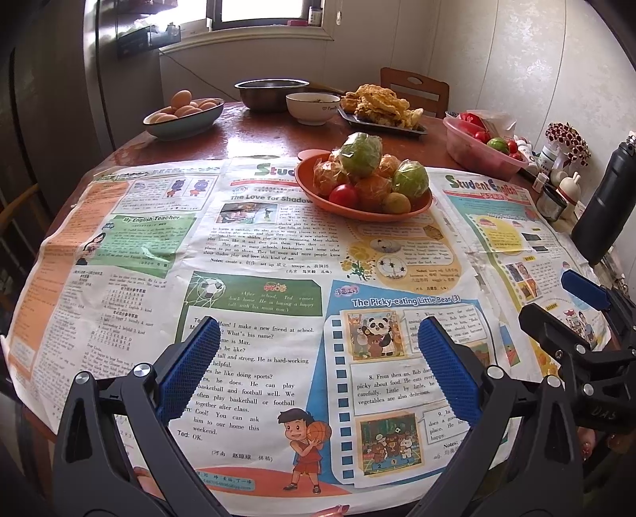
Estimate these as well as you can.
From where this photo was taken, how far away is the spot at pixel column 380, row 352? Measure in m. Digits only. 0.16
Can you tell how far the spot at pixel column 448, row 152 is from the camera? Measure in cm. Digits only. 45
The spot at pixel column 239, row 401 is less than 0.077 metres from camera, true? no
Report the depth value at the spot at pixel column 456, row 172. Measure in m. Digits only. 0.35
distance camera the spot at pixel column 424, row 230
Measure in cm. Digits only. 25
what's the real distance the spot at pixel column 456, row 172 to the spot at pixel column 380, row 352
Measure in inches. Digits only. 14
